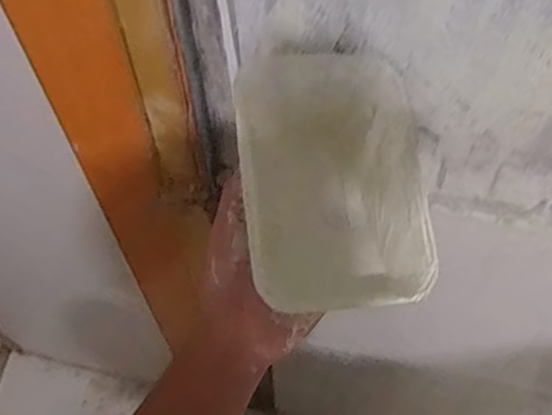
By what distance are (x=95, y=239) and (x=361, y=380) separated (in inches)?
31.29

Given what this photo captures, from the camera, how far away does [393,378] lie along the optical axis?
1.42 metres

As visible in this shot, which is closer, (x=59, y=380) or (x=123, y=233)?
(x=123, y=233)

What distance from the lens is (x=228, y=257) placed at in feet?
1.33

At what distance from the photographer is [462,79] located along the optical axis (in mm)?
424

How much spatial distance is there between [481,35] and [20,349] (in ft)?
4.95

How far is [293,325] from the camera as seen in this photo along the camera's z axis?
41.4cm

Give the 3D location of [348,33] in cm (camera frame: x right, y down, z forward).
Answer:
(5.2, -12.4, 41.6)

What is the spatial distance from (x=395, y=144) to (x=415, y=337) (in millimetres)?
597

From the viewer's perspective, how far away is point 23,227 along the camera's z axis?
4.879ft

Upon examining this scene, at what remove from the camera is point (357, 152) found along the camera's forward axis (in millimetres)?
461

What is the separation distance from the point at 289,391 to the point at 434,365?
60.5 cm

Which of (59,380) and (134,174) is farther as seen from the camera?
(59,380)

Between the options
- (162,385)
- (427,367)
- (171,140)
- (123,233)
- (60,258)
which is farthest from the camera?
(60,258)

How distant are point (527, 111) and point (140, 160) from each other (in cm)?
36.4

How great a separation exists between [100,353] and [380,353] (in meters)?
0.98

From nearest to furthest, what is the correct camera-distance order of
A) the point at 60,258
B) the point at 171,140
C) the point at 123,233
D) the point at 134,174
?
the point at 171,140, the point at 134,174, the point at 123,233, the point at 60,258

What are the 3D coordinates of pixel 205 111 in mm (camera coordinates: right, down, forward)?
(-65, -88, 537)

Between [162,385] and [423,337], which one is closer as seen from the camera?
[162,385]

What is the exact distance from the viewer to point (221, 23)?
1.482 feet

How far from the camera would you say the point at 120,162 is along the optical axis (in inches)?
23.91

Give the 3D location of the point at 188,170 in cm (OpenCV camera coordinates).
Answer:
(-8.8, -3.7, 58.7)

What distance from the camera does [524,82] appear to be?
16.14 inches
